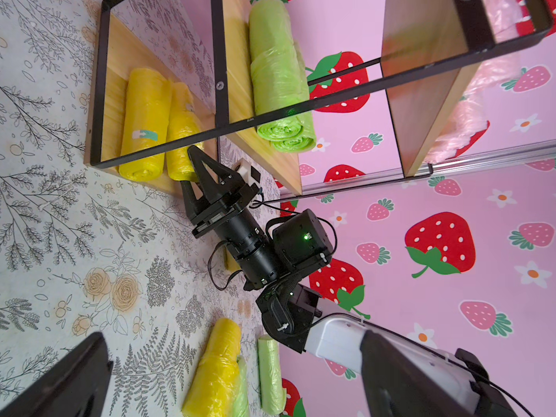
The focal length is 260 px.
[request] Is the target, the yellow plastic roll near (210, 396), left or right of where the fingers are?
Options: left | right
[reply] left
[request] The yellow plastic roll near (210, 396): how far above or below the gripper axis, as the wrist camera sees it?
Options: 30.5 cm up | 30.5 cm down
[reply] 30.5 cm down
[request] How much approach distance remains between the fingertips and the teal sticker near (139, 134)?
Options: 46.7 cm | 23.1 cm
[reply] 23.1 cm
